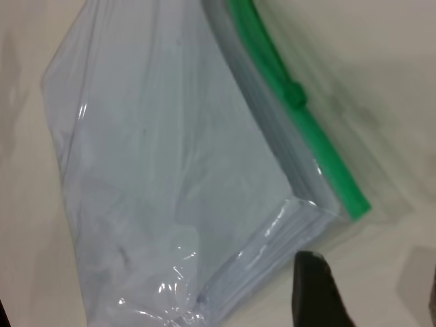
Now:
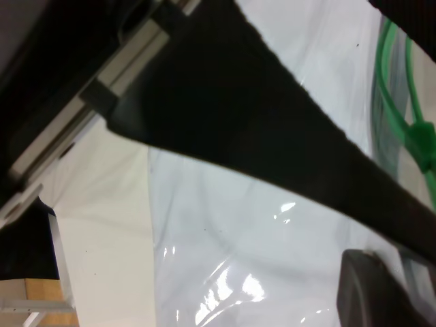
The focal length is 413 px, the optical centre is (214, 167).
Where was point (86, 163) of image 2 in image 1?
out of view
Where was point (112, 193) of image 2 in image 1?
[12, 212]
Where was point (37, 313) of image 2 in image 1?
out of view
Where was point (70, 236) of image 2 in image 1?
out of view
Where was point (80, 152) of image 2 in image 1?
out of view
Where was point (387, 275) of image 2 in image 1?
on the gripper
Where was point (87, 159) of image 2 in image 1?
out of view
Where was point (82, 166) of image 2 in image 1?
out of view
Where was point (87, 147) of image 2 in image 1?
out of view
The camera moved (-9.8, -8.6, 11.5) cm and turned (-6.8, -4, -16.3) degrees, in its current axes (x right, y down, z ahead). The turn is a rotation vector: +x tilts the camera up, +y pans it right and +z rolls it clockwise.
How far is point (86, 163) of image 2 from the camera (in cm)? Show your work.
Same point in image 1: out of view, so can't triangulate
Depth by eye ≈ 39.6 cm
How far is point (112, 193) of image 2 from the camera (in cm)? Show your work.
Same point in image 1: (12, 212)
Lens distortion: small
With the camera's turn undone = (12, 212) rotated by (6.8, 4, 16.3) degrees = (48, 110)
Disparity in y = 110 - 193 = -83 px
Pixels from centre = 110 - 167 = -57 px
Depth = (focal length × move down - pixels from centre × move ahead) / disparity = (413 × (-8.6) - (-57) × 11.5) / (-83) = (-3551.8 - (-655.5)) / (-83) = -2896.3 / (-83) = 34.9 cm
